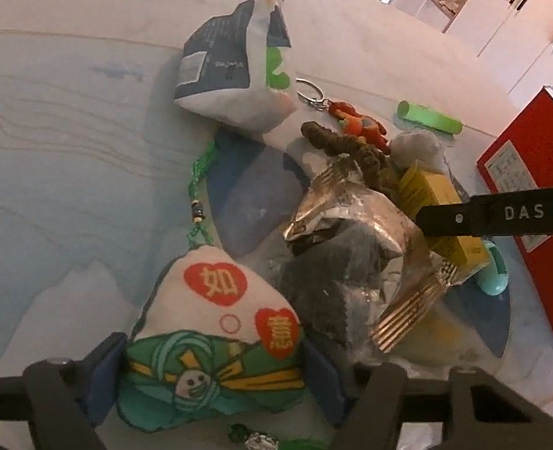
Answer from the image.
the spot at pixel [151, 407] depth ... 12.0 cm.
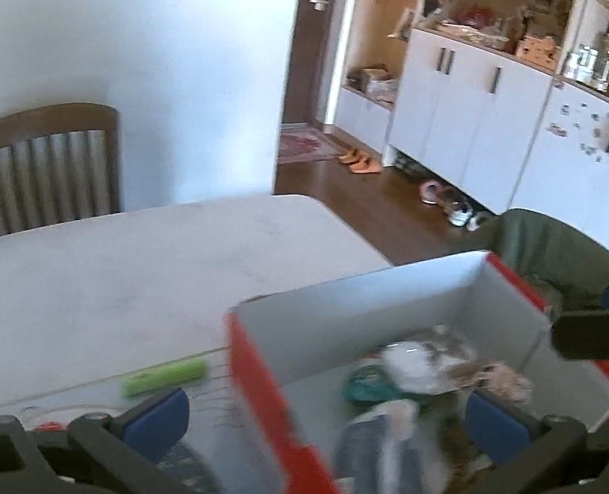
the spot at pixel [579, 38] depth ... 139.6 cm.
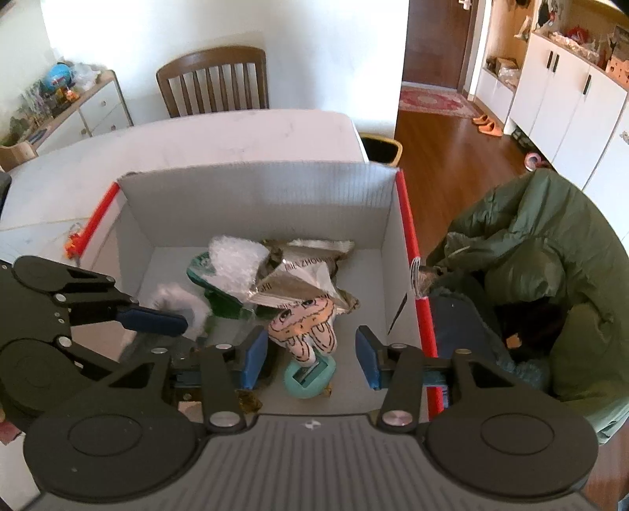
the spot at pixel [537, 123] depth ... 128.6 cm.
